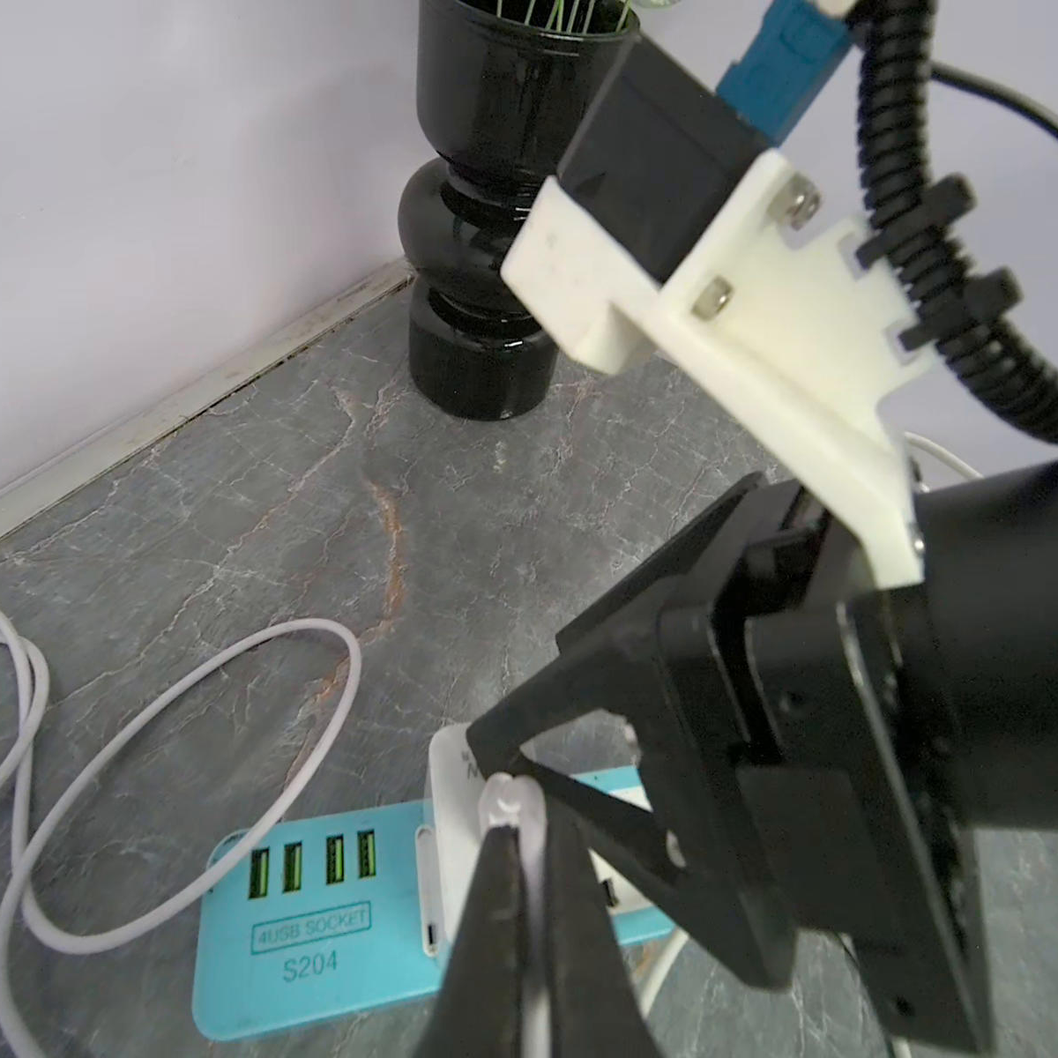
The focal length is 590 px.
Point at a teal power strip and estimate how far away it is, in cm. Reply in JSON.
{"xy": [312, 945], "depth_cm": 16.9}
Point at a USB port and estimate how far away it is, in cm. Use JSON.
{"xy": [259, 857], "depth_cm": 18.0}
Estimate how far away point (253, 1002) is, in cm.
16.1
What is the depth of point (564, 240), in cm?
10.5
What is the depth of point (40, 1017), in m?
0.175
